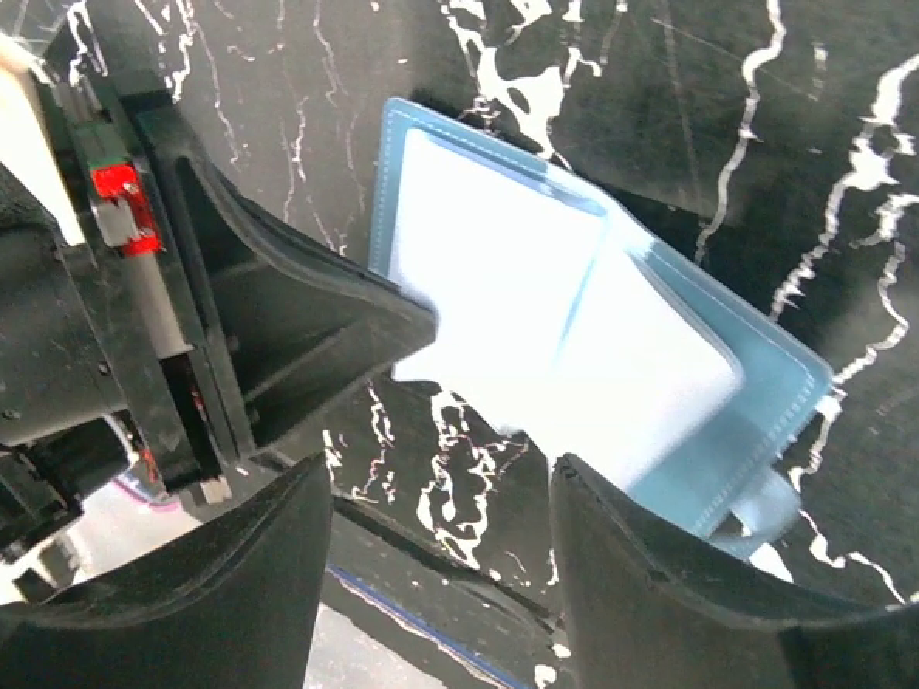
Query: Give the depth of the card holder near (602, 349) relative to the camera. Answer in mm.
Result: 205 mm
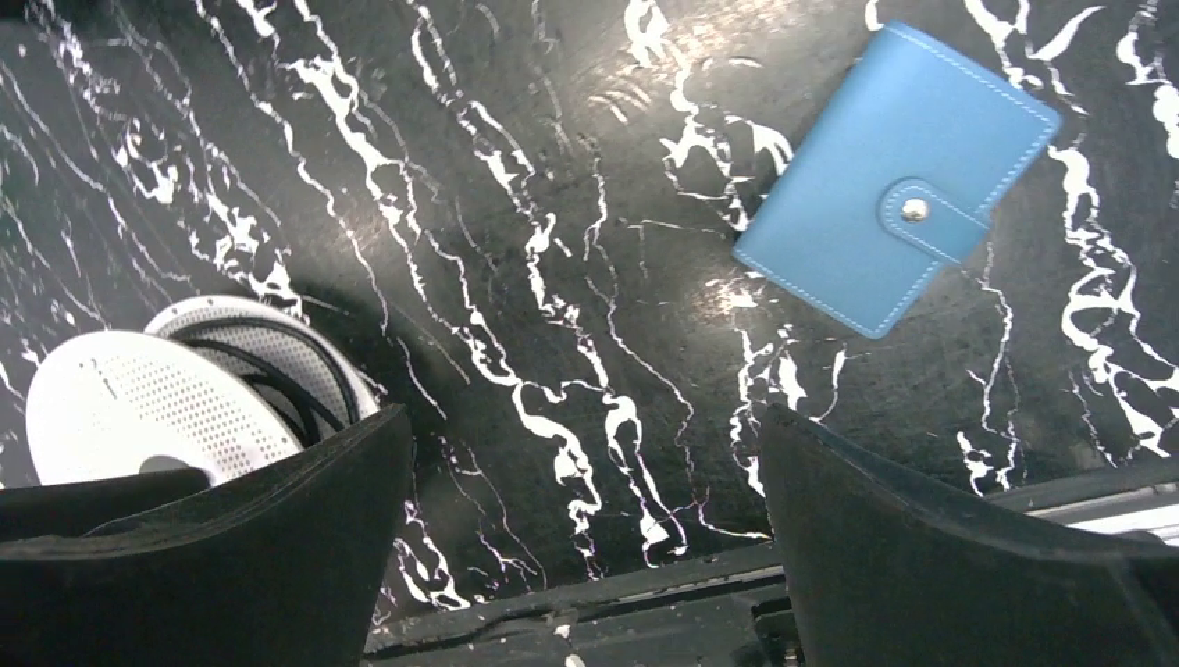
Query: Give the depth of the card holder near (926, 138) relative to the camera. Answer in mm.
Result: 226 mm
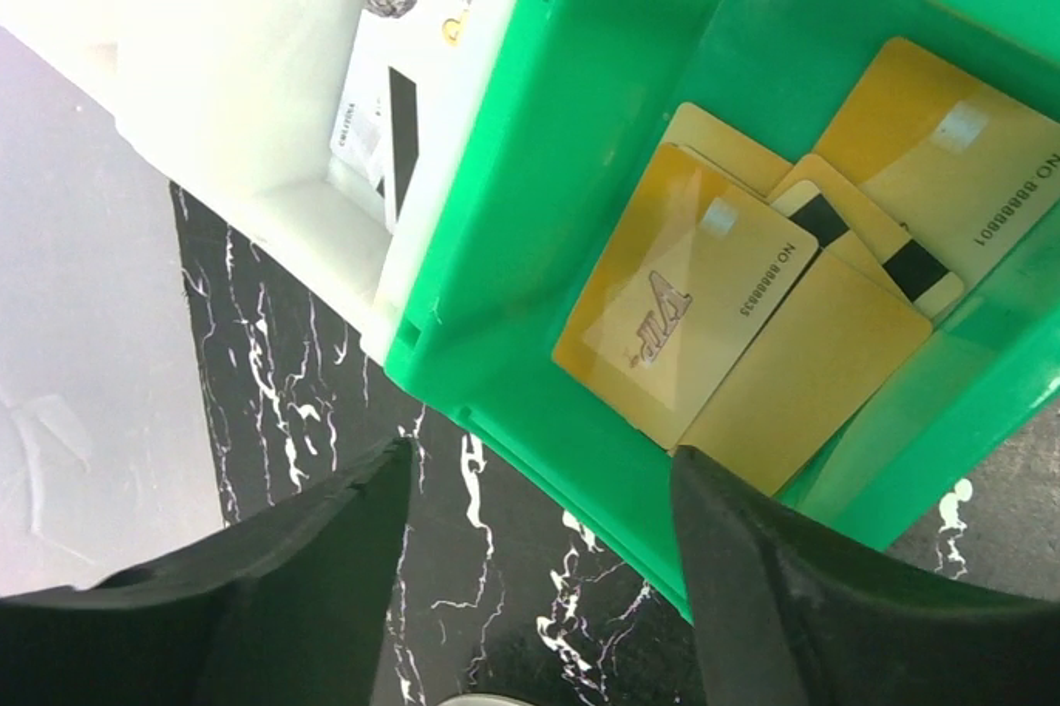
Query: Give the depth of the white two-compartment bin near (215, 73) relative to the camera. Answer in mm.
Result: 214 mm
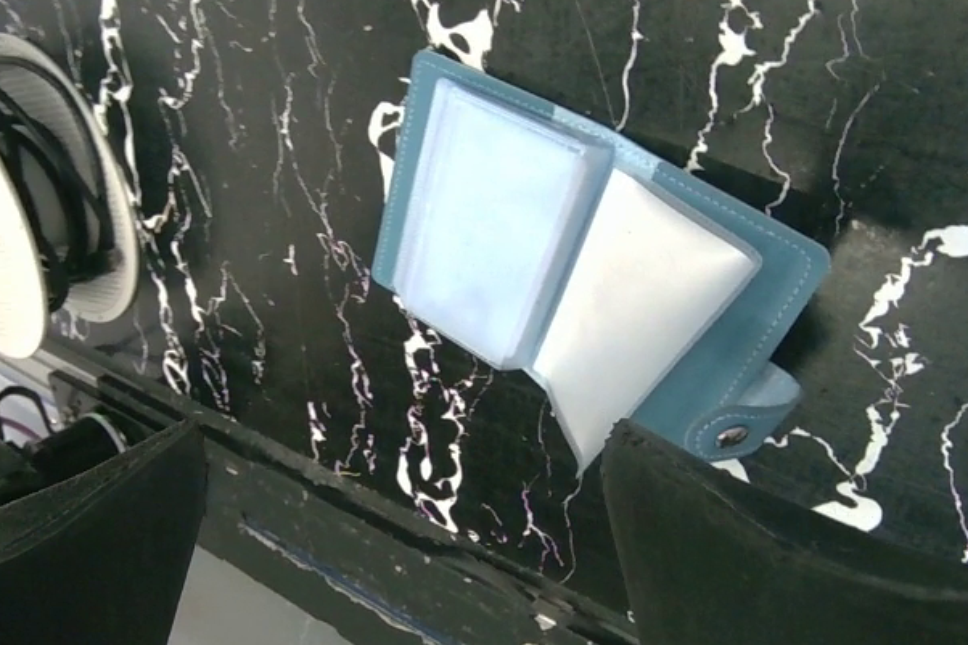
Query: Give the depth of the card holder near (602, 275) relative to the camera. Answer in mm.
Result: 240 mm
